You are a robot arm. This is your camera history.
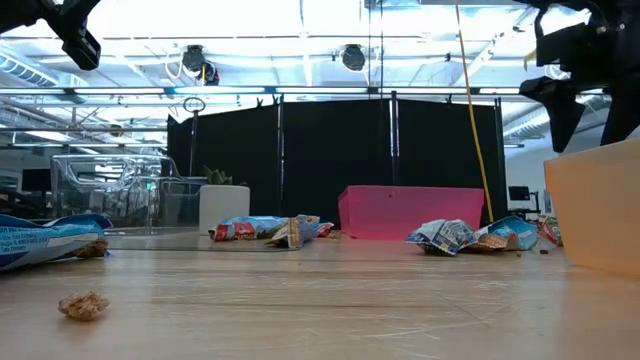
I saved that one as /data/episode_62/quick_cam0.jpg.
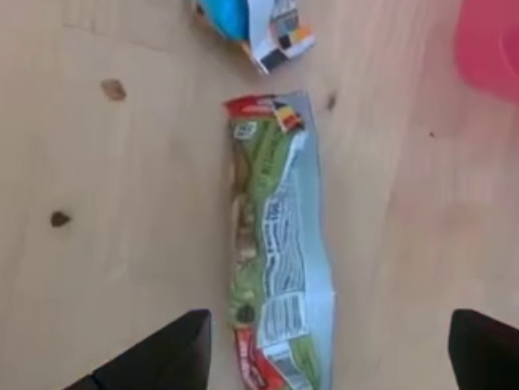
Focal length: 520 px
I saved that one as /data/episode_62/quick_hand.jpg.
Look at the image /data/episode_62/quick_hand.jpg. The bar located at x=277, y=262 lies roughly 79 mm from the fingertips.
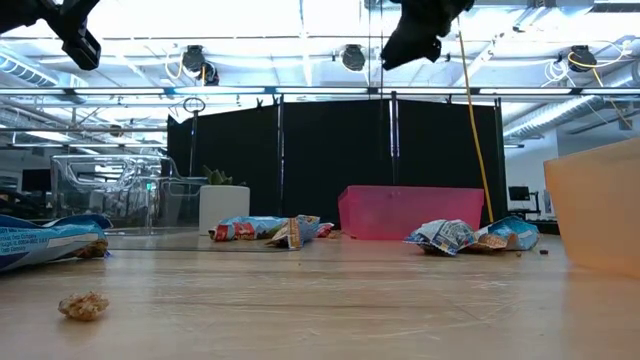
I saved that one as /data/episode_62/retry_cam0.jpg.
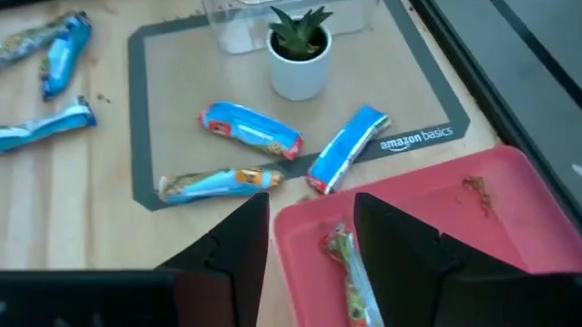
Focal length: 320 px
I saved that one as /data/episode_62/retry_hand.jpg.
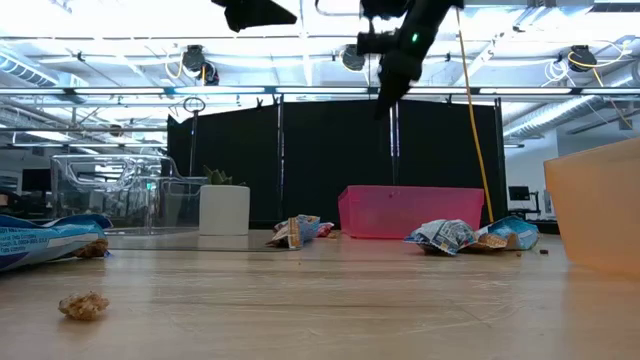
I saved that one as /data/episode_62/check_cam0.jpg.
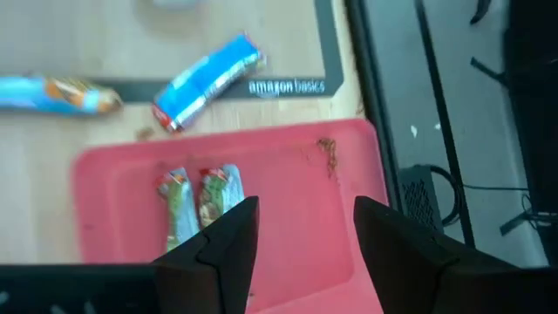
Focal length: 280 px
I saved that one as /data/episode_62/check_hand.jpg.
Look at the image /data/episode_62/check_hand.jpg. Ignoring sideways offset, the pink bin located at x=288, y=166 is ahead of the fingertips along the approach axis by 193 mm.
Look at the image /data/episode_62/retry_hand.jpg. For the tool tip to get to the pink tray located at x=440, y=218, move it 162 mm right, 136 mm down and 205 mm forward.
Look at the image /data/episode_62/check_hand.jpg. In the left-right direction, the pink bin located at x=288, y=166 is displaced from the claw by 2 mm left.
